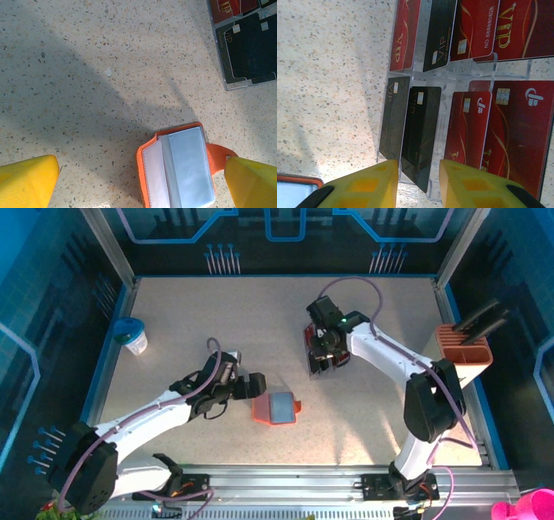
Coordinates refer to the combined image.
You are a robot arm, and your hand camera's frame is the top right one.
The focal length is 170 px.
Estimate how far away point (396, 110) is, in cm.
16.9
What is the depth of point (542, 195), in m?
0.214
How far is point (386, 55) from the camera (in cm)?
19.7
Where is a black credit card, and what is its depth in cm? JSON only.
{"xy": [422, 130], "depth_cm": 14.4}
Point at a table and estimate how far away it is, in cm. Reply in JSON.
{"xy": [329, 65], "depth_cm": 19.5}
